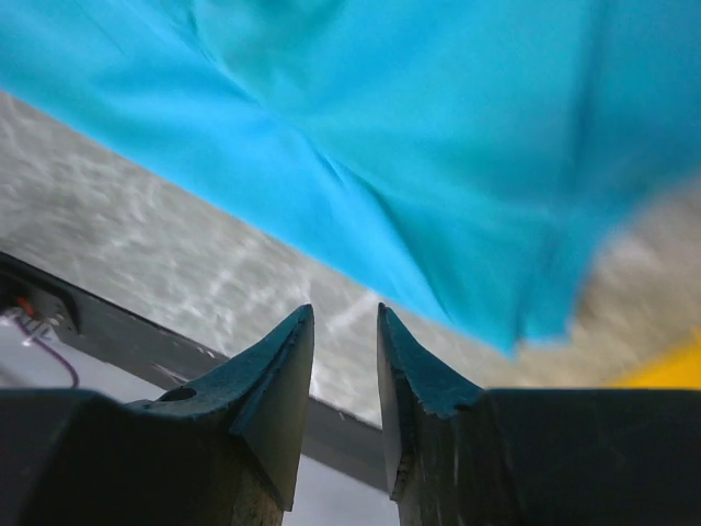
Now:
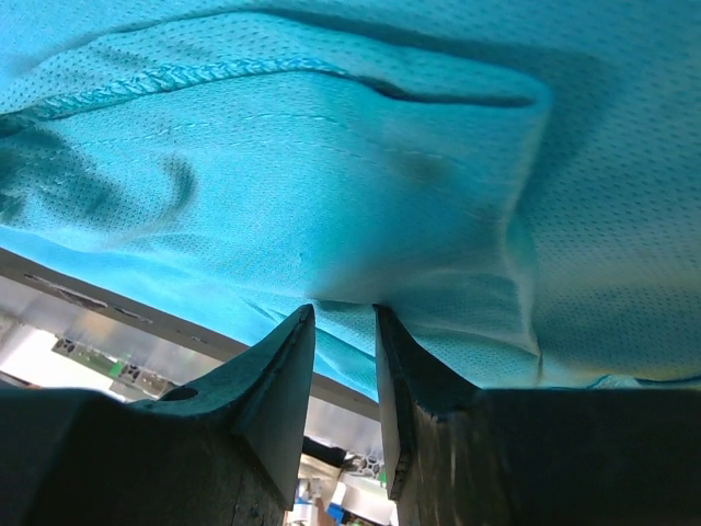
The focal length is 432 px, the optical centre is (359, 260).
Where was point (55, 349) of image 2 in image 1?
hidden
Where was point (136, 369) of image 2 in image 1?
hidden
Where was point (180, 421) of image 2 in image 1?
on the gripper
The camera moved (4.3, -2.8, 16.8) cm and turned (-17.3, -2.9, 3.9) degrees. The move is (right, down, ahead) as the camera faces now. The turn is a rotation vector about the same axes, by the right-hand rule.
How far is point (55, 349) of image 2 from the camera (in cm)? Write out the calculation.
Same point in image 1: hidden, so can't triangulate
Depth ≈ 69.9 cm
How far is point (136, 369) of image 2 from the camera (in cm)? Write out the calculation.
Same point in image 1: hidden, so can't triangulate
Depth ≈ 71.7 cm
